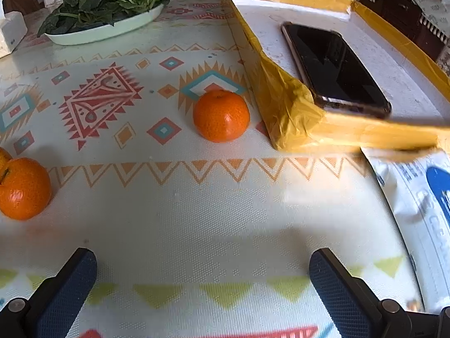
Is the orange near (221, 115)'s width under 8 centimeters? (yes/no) Yes
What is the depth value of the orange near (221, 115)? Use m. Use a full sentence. The orange near (221, 115) appears at a camera distance of 0.139 meters.
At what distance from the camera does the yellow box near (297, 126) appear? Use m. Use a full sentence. The distance from the camera to the yellow box near (297, 126) is 0.126 meters.
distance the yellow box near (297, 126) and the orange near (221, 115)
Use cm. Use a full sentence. The segment joining the yellow box near (297, 126) and the orange near (221, 115) has a length of 4.2 centimeters.
